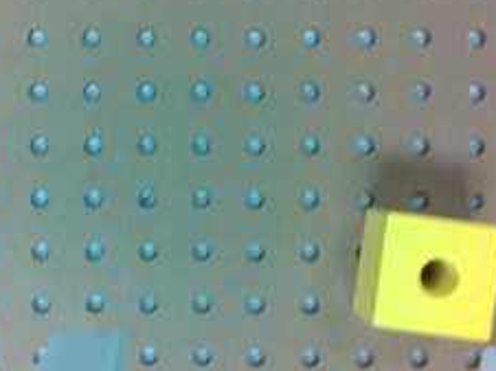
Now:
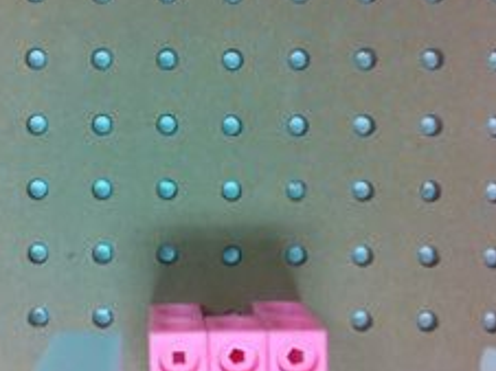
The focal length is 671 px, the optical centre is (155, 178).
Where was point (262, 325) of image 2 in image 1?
out of view
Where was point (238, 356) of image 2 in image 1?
out of view
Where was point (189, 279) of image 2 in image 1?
out of view
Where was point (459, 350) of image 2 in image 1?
out of view
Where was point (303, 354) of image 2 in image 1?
out of view
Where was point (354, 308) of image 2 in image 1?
out of view
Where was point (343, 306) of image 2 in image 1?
out of view
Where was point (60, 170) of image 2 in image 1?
out of view
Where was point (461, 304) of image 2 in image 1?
out of view
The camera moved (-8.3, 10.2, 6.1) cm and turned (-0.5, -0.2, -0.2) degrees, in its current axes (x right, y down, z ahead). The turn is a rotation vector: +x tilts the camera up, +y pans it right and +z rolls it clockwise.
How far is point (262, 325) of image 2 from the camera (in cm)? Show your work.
Match in image 1: out of view, so can't triangulate
Depth ≈ 22.9 cm
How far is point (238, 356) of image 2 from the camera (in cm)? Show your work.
Match in image 1: out of view, so can't triangulate
Depth ≈ 22.6 cm
